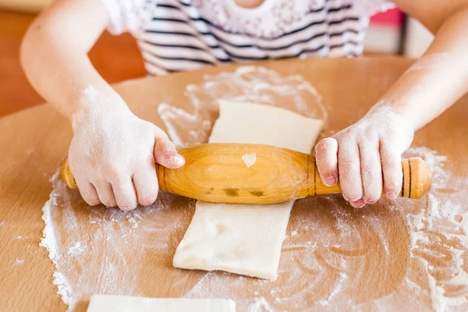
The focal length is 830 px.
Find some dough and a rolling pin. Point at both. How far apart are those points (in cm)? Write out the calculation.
Dough: pixel (245, 221), depth ≈ 73.2 cm
Rolling pin: pixel (257, 175), depth ≈ 73.0 cm
Offset across the image ≈ 4.3 cm
Depth offset = 73.2 − 73.0 = 0.2 cm
Straight-line distance = √(offset across the image² + depth offset²) = √(4.3² + 0.2²) = 4.3 cm
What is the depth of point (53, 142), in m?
0.863
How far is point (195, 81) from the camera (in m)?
0.947
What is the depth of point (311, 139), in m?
0.831
